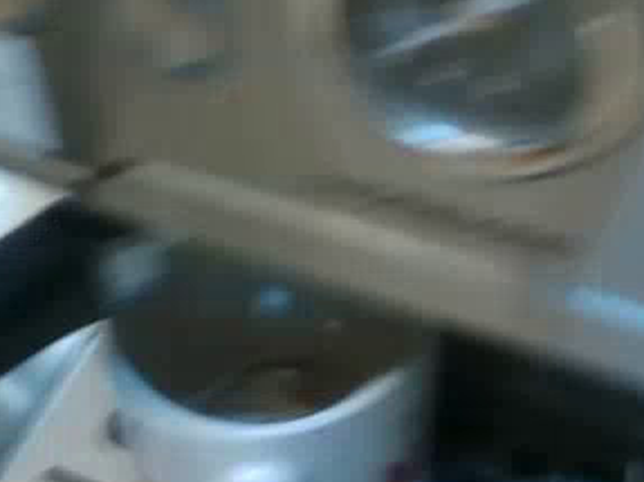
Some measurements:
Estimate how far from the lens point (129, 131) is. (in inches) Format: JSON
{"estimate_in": 9}
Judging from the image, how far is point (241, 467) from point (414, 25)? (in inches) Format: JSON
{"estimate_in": 6}
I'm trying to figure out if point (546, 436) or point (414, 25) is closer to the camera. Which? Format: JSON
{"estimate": "point (414, 25)"}
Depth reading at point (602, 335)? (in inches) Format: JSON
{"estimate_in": 8}
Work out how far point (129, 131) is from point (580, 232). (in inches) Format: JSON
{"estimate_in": 3}
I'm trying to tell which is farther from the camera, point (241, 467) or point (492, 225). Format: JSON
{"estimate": "point (241, 467)"}
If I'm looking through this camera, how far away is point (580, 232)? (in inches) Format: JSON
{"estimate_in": 8}
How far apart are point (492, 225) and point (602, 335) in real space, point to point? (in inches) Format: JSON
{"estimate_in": 1}
